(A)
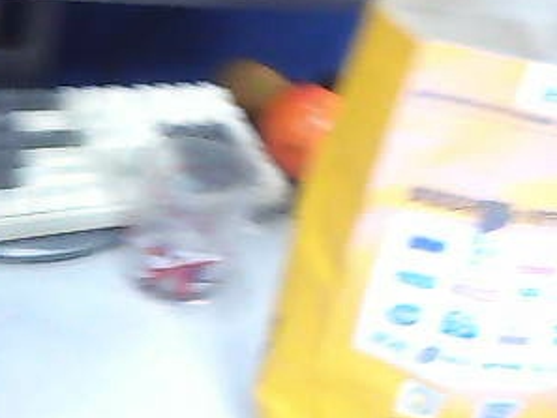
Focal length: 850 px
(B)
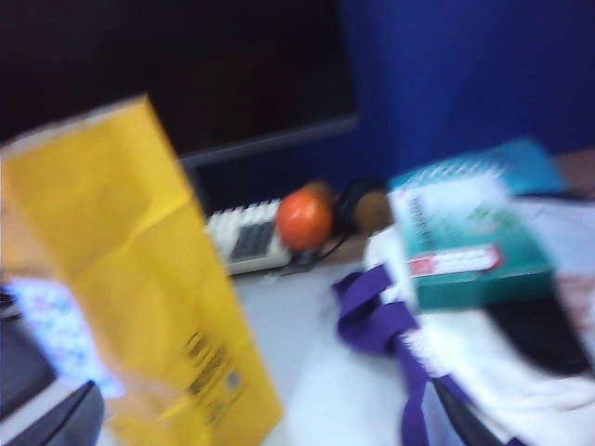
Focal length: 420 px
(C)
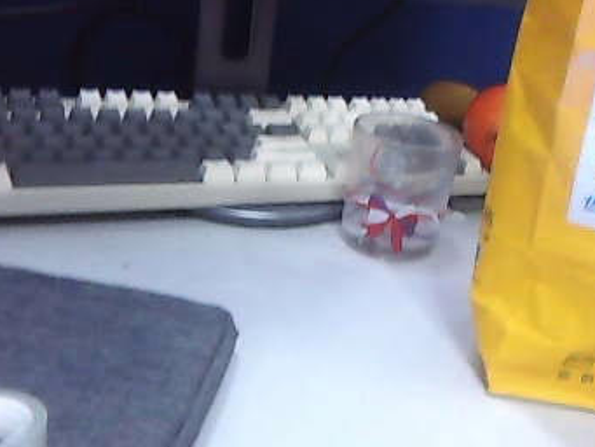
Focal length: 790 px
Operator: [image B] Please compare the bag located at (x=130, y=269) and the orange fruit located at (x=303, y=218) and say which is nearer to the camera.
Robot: The bag
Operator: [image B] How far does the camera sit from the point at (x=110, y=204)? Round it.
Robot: 25 cm
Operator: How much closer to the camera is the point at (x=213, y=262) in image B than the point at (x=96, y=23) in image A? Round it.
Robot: 39 cm
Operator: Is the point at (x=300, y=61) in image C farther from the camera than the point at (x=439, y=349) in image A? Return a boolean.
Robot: True
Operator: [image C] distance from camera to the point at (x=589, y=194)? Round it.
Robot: 37 cm
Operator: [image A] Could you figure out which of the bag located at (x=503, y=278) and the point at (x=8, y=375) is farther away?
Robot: The point at (x=8, y=375)
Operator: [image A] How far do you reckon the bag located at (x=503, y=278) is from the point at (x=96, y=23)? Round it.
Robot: 45 cm
